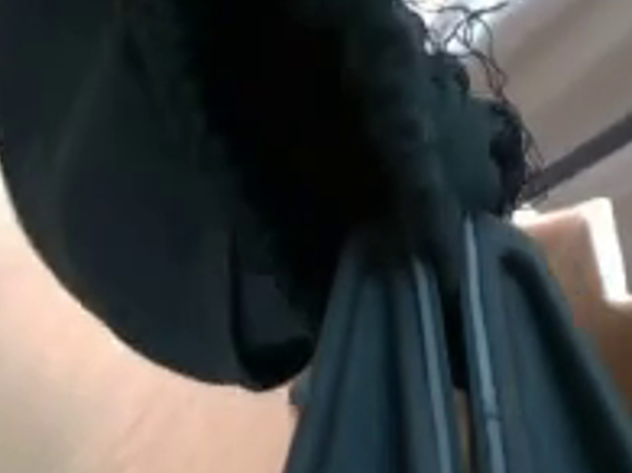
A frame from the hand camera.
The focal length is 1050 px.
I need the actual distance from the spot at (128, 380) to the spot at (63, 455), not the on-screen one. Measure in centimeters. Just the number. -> 10.3
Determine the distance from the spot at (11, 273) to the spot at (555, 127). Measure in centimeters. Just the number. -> 60.8
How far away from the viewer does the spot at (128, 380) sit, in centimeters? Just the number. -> 113.5
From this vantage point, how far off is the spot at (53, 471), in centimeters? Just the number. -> 109.6
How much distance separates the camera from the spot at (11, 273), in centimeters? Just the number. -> 111.8
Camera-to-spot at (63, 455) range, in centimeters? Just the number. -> 110.0
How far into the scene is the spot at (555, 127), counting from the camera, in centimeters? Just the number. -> 115.3
